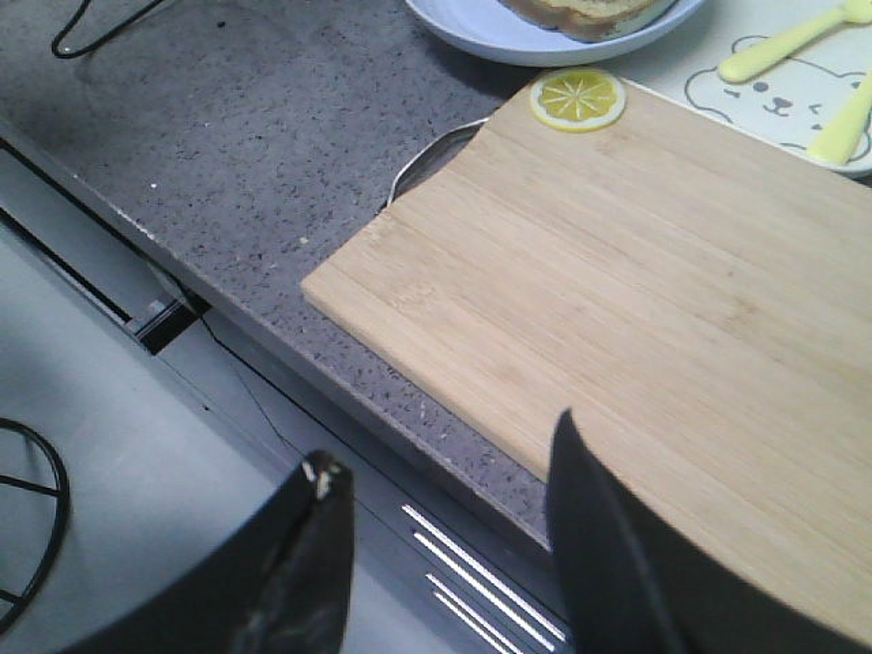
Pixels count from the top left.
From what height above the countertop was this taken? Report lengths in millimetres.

297 mm

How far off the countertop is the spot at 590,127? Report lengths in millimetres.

19 mm

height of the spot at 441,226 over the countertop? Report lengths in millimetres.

16 mm

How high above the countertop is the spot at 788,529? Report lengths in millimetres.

18 mm

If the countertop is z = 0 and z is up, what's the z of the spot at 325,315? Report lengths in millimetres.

0 mm

